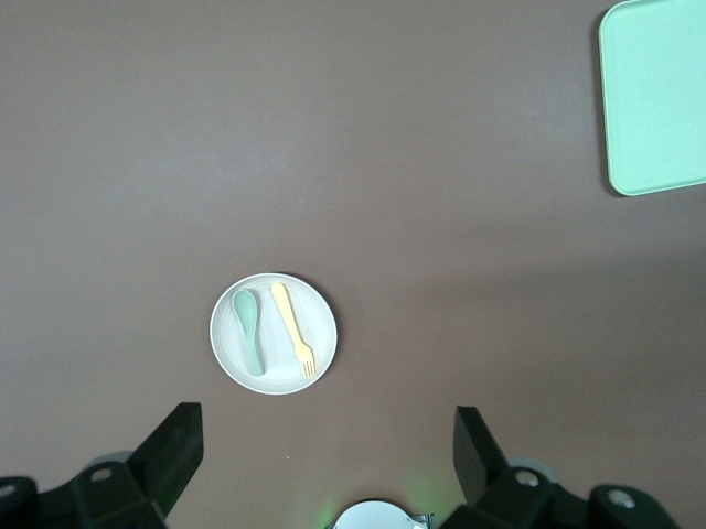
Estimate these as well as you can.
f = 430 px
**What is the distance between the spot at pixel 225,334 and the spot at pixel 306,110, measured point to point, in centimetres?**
36.8 cm

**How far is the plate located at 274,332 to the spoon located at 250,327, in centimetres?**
3.7 cm

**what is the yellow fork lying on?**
the white plate

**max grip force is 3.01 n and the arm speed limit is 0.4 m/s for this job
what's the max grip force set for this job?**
the max grip force is 3.01 n.

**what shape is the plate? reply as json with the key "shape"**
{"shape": "round"}

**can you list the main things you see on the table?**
plate, spoon, fork, green tray

